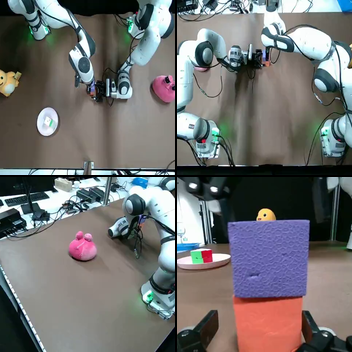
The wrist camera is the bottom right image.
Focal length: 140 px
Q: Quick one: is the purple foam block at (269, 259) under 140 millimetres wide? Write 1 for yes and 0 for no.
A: 1
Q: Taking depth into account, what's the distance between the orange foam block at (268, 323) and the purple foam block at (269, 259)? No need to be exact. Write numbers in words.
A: fifty-nine millimetres
